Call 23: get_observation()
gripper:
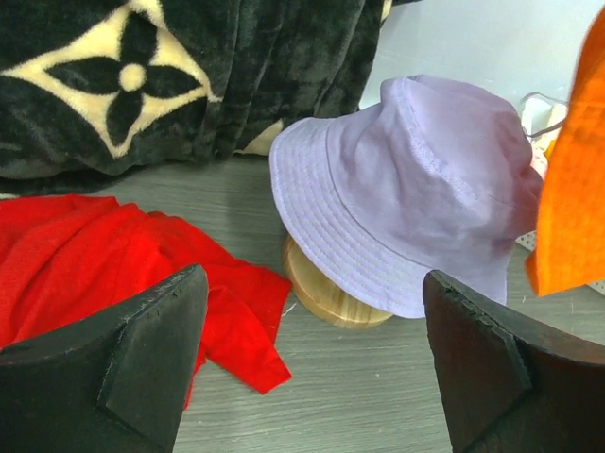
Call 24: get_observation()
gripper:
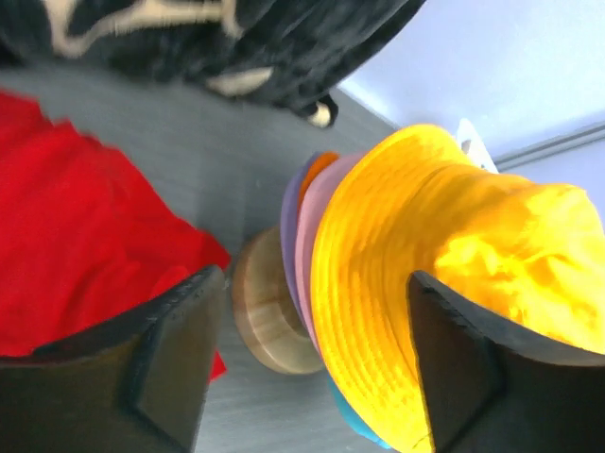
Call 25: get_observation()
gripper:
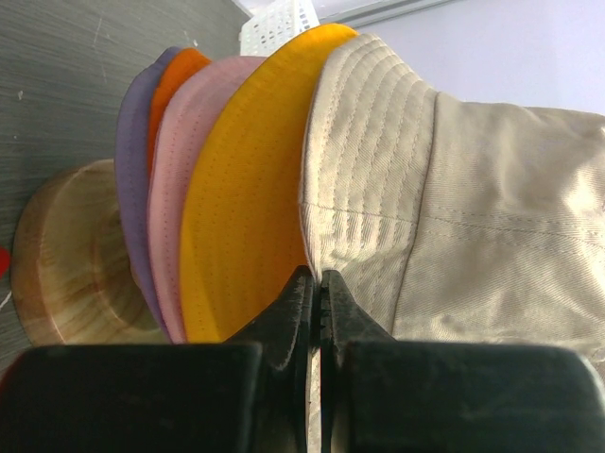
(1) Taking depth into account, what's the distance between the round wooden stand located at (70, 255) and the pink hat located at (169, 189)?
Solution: 110mm
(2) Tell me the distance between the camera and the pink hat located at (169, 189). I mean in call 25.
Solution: 167mm
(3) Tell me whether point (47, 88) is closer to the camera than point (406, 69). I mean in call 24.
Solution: Yes
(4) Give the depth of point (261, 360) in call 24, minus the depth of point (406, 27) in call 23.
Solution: -170mm
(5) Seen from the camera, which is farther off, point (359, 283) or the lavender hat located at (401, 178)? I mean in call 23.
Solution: Point (359, 283)
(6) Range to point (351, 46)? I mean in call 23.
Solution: 409mm
